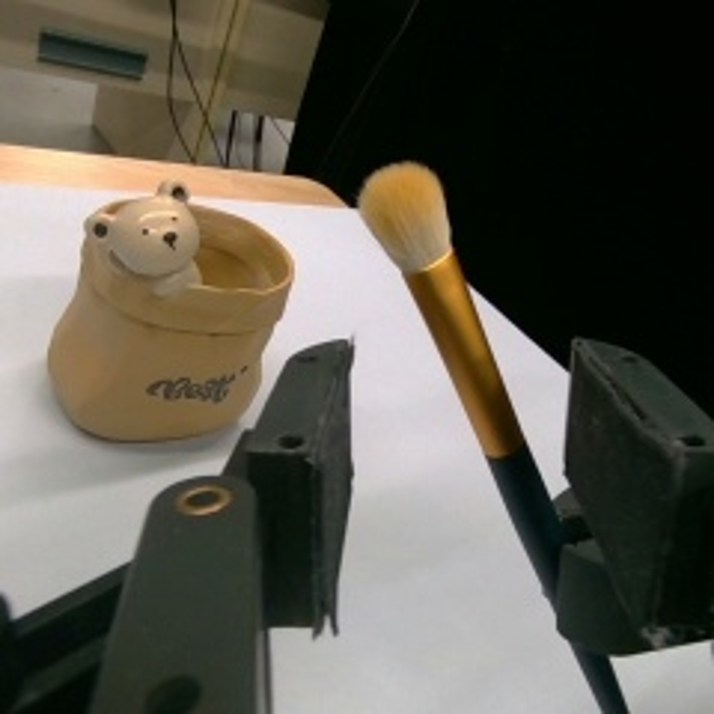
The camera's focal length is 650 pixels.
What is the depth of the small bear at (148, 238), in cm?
20.8
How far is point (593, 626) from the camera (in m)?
0.095
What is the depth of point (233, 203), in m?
0.481
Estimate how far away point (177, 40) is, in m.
1.379
